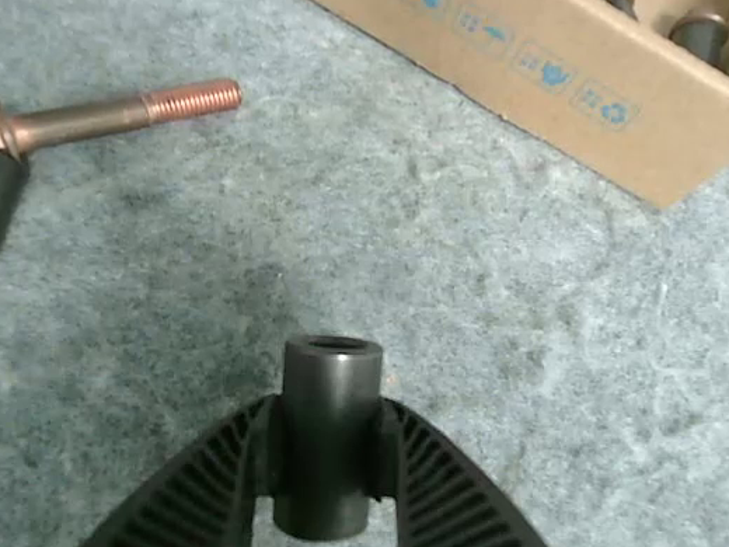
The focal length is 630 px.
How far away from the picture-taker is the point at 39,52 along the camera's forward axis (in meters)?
0.19

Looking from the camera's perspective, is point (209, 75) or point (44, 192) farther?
point (209, 75)

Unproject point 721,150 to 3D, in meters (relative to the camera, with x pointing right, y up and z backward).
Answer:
(0.106, 0.036, -0.192)

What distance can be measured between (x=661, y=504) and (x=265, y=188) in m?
0.14

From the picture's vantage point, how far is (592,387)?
186mm

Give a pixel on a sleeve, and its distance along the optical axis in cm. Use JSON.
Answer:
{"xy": [332, 382], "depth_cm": 11.6}

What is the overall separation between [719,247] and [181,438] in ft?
0.61

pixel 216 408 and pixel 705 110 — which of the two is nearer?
pixel 216 408

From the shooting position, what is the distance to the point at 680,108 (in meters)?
0.19

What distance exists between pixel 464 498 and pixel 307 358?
3.9cm

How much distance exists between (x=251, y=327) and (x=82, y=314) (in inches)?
1.68

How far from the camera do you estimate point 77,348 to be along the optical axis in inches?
6.18

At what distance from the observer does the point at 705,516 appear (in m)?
0.18

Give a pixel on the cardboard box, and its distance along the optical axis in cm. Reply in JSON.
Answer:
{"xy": [649, 150], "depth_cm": 20.3}

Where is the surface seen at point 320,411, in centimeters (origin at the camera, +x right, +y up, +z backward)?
(-0.8, -2.6, -11.6)

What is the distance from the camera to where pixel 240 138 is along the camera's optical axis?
0.19 m

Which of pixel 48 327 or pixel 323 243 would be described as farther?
pixel 323 243

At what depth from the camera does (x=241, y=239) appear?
0.18 m

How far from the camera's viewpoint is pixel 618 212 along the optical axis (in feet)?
0.71
